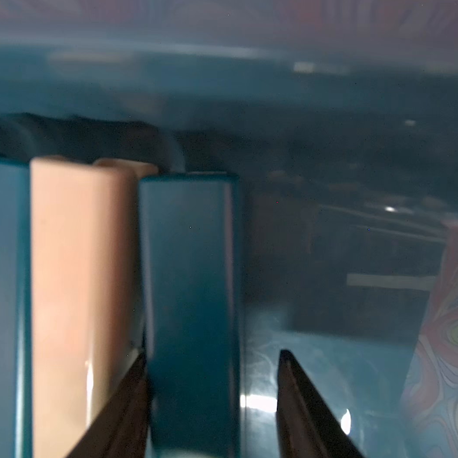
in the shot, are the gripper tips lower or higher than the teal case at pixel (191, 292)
lower

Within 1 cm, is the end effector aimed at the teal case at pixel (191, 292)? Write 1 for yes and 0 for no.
0

